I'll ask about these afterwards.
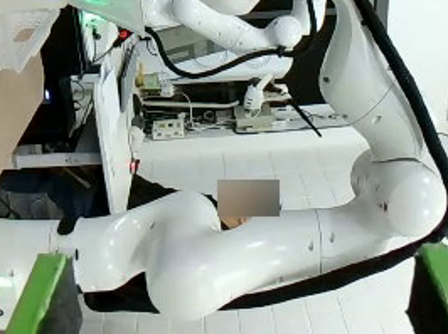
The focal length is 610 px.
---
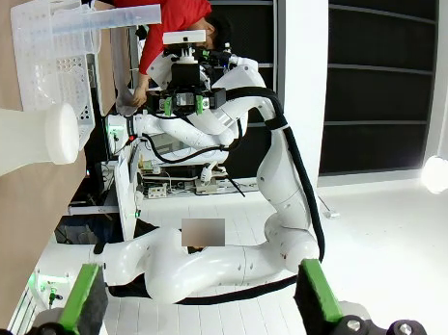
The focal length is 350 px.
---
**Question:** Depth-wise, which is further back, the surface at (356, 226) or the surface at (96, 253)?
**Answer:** The surface at (356, 226).

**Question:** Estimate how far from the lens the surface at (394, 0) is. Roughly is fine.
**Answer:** 4.1 m.

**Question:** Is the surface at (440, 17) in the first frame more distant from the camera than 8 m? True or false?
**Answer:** False.

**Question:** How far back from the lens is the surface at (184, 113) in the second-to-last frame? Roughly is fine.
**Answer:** 5.3 m.

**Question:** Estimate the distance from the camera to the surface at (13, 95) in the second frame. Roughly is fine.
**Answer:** 0.5 m.

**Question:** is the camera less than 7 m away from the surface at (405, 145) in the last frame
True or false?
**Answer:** True.

